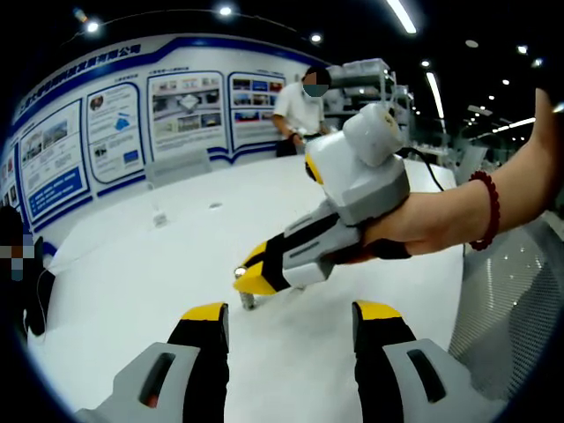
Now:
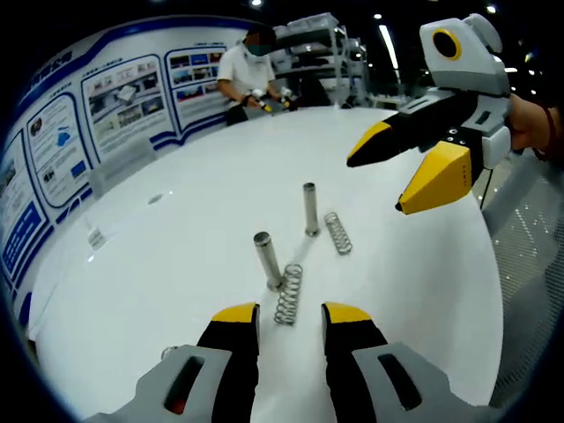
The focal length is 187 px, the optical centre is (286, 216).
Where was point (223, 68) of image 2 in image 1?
[280, 103]
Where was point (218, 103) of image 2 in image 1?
[272, 132]
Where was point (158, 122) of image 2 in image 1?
[213, 136]
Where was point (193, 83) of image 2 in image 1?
[251, 107]
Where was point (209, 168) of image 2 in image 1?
[261, 192]
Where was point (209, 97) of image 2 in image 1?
[264, 124]
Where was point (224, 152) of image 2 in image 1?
[274, 182]
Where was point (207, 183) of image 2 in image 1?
[259, 203]
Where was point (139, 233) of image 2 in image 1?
[201, 225]
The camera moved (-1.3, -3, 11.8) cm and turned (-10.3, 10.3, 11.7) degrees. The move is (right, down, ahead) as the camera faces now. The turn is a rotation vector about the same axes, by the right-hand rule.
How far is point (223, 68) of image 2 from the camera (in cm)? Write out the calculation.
Same point in image 1: (280, 103)
Lens distortion: too large to triangulate
Depth ≈ 101.5 cm
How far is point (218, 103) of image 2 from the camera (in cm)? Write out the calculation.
Same point in image 1: (272, 132)
Lens distortion: too large to triangulate
Depth ≈ 208.2 cm
